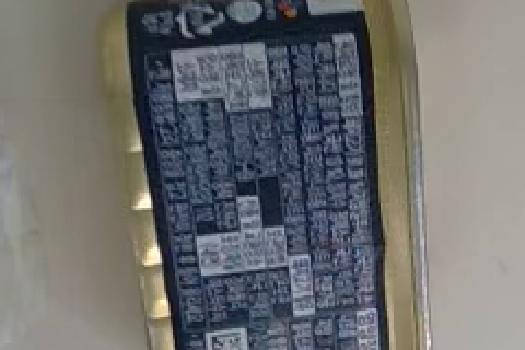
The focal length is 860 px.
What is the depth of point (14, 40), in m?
0.168
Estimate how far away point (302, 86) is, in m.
0.132
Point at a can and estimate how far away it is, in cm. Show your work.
Location: (263, 99)
Edge pixels: (135, 244), (423, 208)
Size in pixels = sqrt((423 - 135)**2 + (244 - 208)**2) = 290 px
Physical size ~ 4.7 cm
Depth = focal length * physical size / size in pixels = 860 * 4.7 / 290 = 13.9 cm
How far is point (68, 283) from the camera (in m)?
0.188
